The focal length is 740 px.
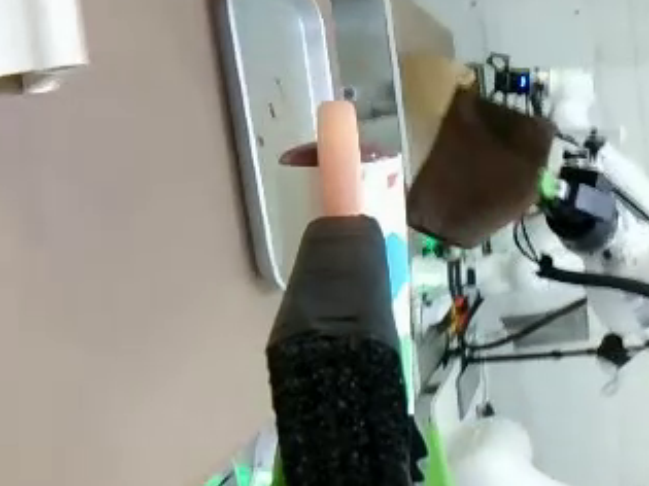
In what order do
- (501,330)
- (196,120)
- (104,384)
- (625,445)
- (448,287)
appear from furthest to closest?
(625,445) → (501,330) → (448,287) → (196,120) → (104,384)

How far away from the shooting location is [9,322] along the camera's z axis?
1.450ft

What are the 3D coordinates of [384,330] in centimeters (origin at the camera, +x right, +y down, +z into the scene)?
(0.8, 1.2, 9.9)

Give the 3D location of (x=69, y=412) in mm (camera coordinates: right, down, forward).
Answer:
(-178, 117, 487)

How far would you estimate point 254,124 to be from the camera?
2.728ft

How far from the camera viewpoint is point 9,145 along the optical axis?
17.87 inches

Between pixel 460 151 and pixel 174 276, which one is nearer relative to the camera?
pixel 174 276

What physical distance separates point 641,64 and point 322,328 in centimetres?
409.0

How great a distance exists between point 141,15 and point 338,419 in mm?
593

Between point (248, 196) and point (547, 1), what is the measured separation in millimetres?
3572

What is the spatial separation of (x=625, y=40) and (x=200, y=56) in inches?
140.66

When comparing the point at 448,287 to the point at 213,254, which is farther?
the point at 448,287

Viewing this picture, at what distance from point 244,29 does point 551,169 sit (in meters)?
0.375

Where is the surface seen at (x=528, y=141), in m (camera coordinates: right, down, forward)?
(0.204, -0.104, 0.723)

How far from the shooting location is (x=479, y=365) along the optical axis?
3.068 meters

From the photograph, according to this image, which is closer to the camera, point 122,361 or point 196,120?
point 122,361

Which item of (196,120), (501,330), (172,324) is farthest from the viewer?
(501,330)

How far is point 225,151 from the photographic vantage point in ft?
2.485

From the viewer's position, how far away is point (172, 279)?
63.7 centimetres

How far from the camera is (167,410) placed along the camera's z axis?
609 mm

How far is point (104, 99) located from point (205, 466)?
34.0 cm

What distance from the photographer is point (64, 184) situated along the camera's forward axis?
50.9 cm

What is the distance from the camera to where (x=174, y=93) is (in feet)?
2.194
